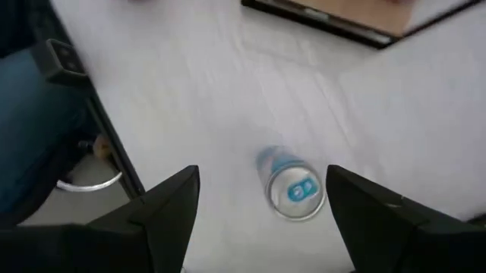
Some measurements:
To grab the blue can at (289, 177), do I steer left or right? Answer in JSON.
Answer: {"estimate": "right"}
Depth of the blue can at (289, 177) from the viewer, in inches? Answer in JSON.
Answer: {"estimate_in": 8.3}
